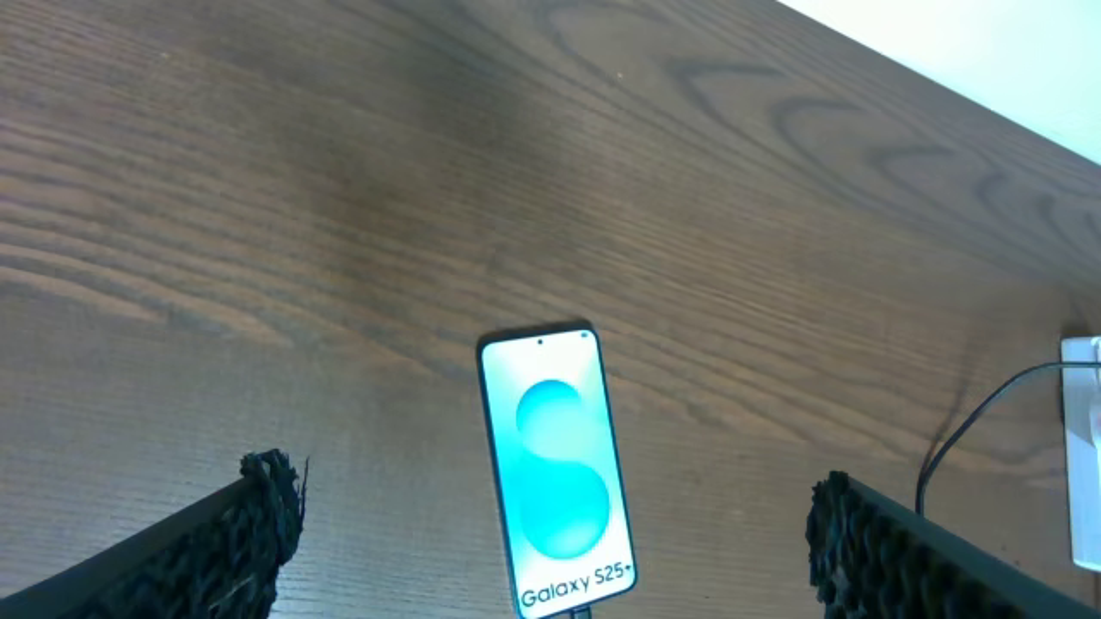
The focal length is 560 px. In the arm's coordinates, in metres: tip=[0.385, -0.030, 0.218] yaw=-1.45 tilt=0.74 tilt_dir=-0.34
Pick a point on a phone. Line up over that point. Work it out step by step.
Phone: at (541, 363)
Where the gripper would land: (394, 447)
Error right in the image: about 0.078 m
Error up in the image: about 0.047 m
Image right, in the arm's axes = (cos(yaw), sin(yaw)) = (cos(-1.45), sin(-1.45)) = (0.121, -0.993)
Image up, in the arm's axes = (-sin(yaw), cos(yaw)) = (0.993, 0.121)
Move = error right * image right + error up * image up = 0.078 * (0.121, -0.993) + 0.047 * (0.993, 0.121) = (0.056, -0.072) m
Goal = tip + move = (0.385, -0.030) + (0.056, -0.072) = (0.441, -0.102) m
Distance to move = sqrt(0.056^2 + (-0.072)^2) = 0.091 m
Already lined up (within 0.02 m)? 0.091 >= 0.02, so no
